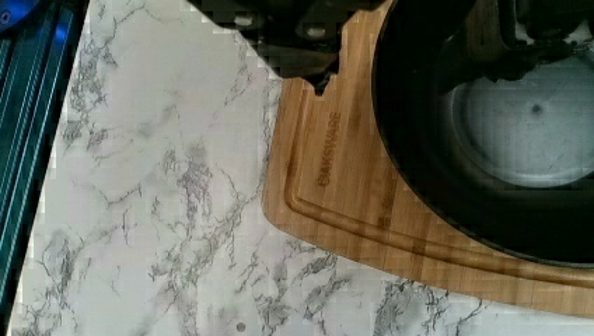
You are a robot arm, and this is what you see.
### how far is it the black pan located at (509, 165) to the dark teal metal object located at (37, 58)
about 405 mm

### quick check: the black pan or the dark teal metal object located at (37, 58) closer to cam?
the black pan

